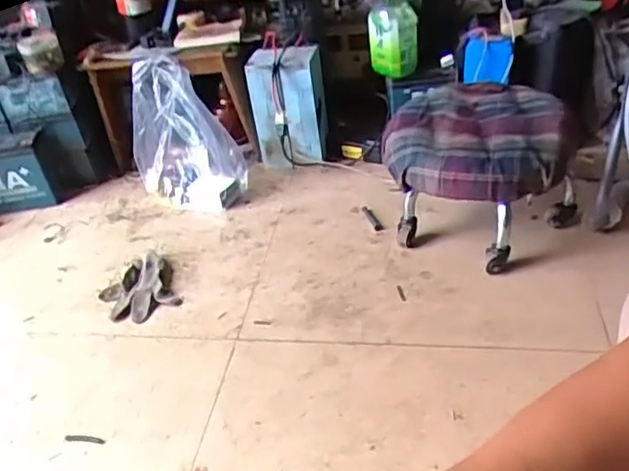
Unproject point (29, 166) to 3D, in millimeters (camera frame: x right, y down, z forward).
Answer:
(-665, -160, 1421)

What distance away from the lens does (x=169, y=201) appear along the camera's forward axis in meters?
1.424

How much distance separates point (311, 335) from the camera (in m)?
1.035

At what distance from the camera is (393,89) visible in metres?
1.452

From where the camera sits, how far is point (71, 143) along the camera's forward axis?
148.4 cm

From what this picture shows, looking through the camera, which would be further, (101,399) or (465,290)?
(465,290)

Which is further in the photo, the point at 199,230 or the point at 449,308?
the point at 199,230

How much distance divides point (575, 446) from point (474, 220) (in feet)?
3.407

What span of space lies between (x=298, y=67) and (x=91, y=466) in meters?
0.908

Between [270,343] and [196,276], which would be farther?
[196,276]

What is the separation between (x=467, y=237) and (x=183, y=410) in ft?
2.075

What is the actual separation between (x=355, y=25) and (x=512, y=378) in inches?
39.43

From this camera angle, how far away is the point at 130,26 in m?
1.551

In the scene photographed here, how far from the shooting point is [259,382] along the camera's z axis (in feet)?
3.222

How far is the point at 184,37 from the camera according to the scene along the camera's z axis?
1.470 meters

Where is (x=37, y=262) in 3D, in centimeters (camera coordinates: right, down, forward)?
(-59.1, 5.7, 129.9)

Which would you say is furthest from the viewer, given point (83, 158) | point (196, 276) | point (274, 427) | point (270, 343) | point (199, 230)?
point (83, 158)

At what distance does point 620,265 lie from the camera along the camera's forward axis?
108.8 cm

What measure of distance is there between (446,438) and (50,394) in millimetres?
637

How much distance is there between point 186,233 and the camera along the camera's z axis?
133.4 cm

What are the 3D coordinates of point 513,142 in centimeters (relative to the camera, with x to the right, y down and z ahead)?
(33.9, -15.9, 103.4)

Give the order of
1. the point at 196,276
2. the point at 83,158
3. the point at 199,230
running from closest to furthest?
the point at 196,276 < the point at 199,230 < the point at 83,158

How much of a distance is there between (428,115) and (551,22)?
0.414m
